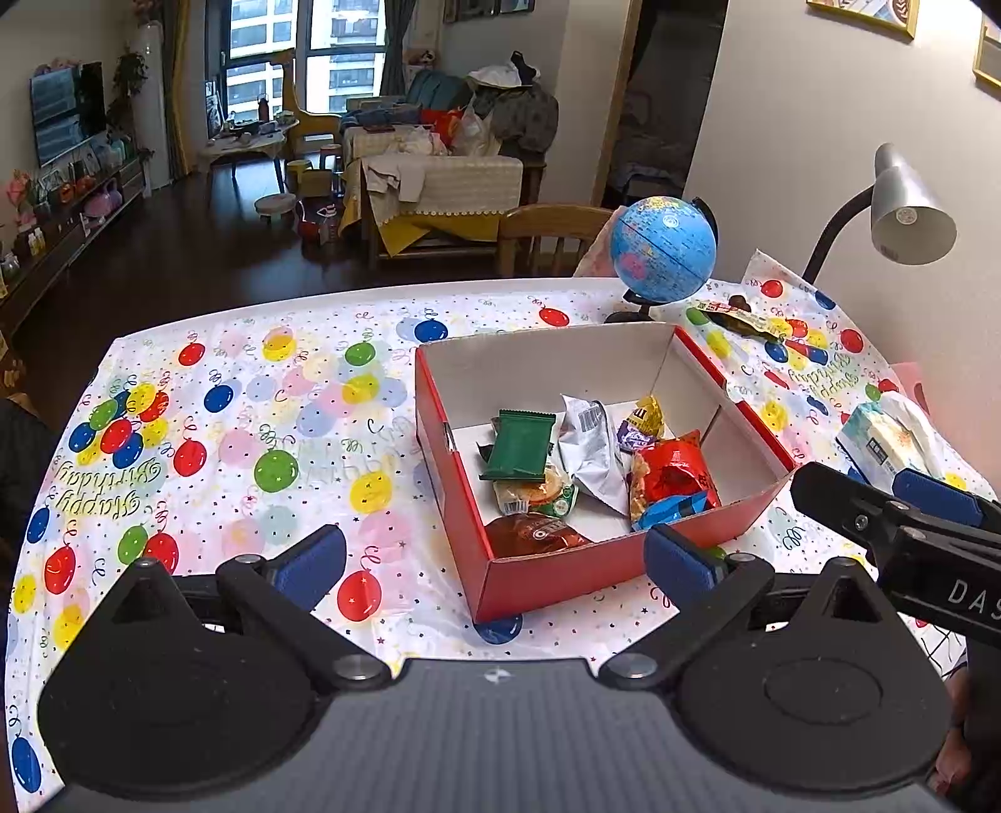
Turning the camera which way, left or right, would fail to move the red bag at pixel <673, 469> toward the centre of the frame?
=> Left
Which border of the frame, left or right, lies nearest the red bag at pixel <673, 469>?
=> Right
